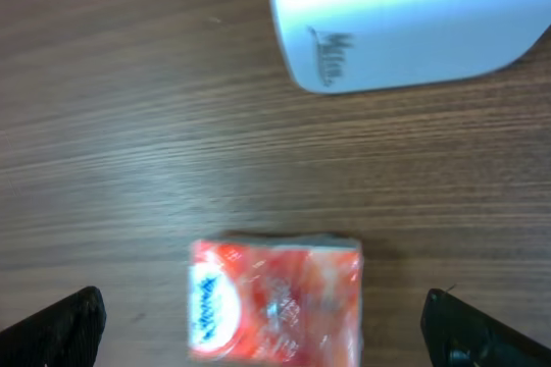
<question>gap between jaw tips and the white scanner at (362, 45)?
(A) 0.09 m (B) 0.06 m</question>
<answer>(A) 0.09 m</answer>
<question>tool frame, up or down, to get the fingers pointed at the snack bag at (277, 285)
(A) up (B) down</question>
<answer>(B) down</answer>
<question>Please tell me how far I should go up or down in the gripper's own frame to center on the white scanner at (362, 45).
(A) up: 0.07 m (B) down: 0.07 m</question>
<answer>(A) up: 0.07 m</answer>
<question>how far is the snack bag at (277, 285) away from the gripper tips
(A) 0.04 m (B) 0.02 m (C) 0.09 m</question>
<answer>(A) 0.04 m</answer>
